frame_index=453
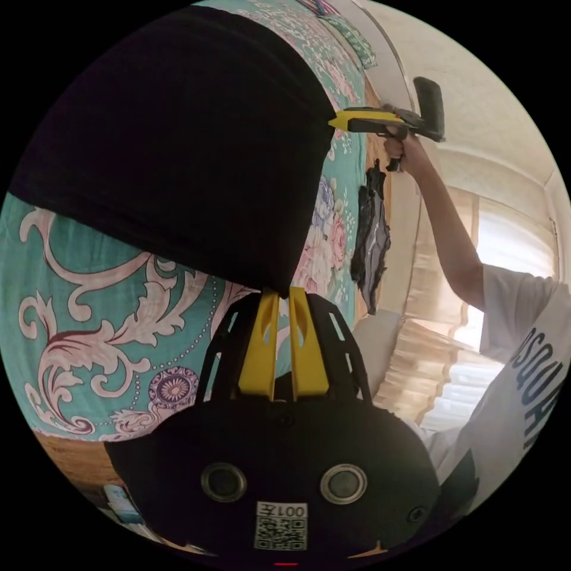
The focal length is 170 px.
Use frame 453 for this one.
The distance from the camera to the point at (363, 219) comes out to 567 mm.
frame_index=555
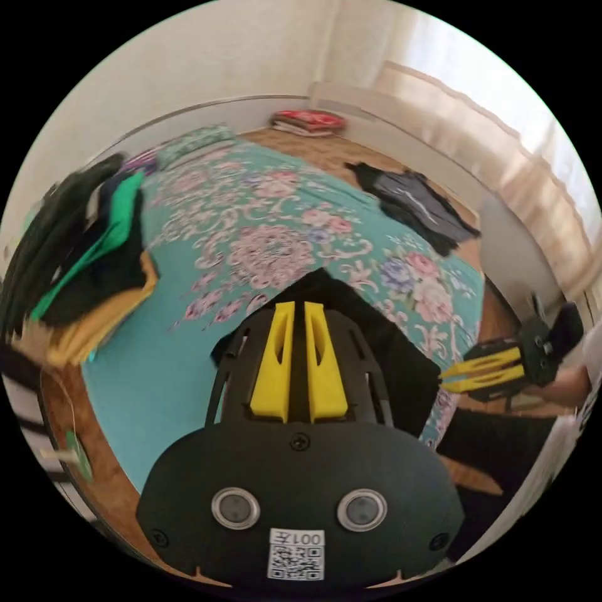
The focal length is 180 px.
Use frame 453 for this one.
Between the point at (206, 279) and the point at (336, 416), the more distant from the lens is the point at (206, 279).
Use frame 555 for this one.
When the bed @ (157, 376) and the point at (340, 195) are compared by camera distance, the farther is the point at (340, 195).
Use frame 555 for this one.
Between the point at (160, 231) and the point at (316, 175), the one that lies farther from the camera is the point at (316, 175).
